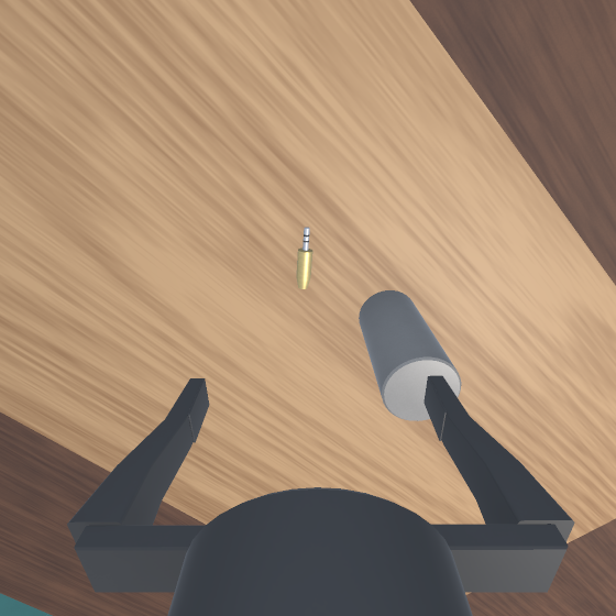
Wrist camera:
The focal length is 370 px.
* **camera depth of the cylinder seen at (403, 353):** 18.0 centimeters
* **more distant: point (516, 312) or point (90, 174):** point (516, 312)
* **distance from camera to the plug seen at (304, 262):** 22.7 centimeters
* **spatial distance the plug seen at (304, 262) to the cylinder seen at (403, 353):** 8.4 centimeters
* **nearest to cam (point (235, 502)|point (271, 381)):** point (271, 381)
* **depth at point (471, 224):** 22.8 centimeters
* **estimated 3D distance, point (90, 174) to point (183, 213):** 5.4 centimeters
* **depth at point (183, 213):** 22.2 centimeters
